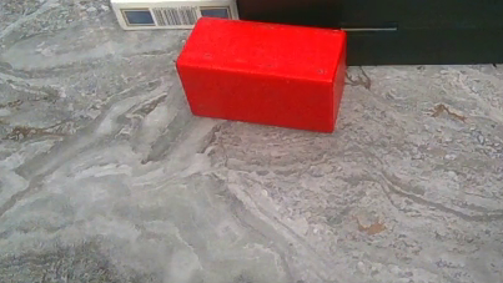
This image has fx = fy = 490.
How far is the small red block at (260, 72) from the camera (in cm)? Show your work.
True size ≈ 3.8 cm
Edge pixels: (255, 122), (265, 24)
Size in pixels = √((265 − 255)² + (122 − 24)²) = 99 px
Distance = focal length × true size ÷ size in pixels = 490 × 3.8 ÷ 99 = 18.8 cm
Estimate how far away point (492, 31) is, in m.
0.199
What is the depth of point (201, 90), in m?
0.192
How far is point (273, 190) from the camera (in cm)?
18.2
